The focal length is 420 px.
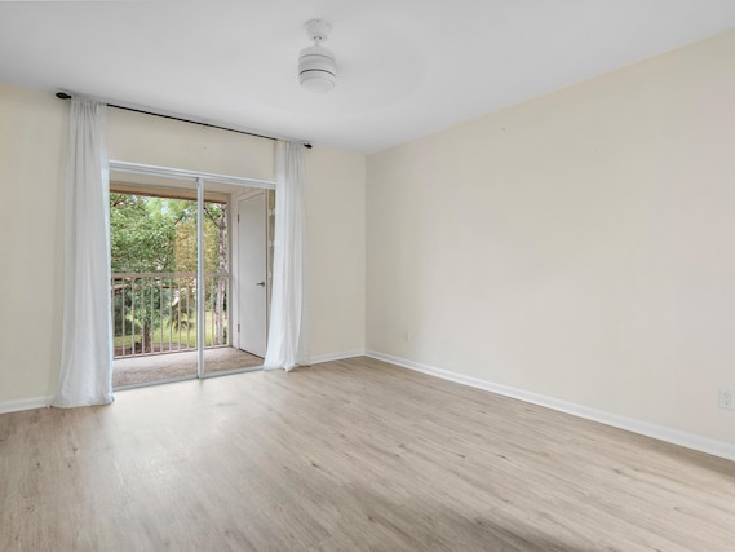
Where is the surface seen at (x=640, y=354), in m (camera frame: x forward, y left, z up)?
(2.89, -1.95, -0.56)

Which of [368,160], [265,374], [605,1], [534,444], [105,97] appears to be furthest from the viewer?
[368,160]

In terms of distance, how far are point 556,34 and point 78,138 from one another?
380 centimetres

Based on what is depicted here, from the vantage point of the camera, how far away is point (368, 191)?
5.49 meters

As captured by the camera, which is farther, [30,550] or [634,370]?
[634,370]

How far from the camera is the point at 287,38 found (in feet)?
8.74

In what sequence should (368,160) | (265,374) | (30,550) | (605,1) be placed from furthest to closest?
1. (368,160)
2. (265,374)
3. (605,1)
4. (30,550)

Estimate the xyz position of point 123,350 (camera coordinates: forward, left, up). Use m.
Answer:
(5.56, 3.18, -0.98)

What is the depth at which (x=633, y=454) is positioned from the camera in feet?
8.41

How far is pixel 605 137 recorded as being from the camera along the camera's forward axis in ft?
10.1

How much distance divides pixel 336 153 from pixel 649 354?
402 cm

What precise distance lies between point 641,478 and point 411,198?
345 cm

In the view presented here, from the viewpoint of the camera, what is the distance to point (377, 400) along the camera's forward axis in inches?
146

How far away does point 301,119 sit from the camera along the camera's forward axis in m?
4.12

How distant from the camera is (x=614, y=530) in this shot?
183 centimetres

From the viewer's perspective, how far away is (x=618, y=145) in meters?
3.01

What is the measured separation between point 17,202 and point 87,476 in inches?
94.4

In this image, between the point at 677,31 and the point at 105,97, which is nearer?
the point at 677,31

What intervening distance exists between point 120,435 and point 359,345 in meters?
3.02

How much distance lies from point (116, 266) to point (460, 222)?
170 inches

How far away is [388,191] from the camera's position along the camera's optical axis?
5181 millimetres

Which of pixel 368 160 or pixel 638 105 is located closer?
pixel 638 105

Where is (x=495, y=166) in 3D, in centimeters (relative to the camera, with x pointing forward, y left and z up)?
(389, -122, 104)
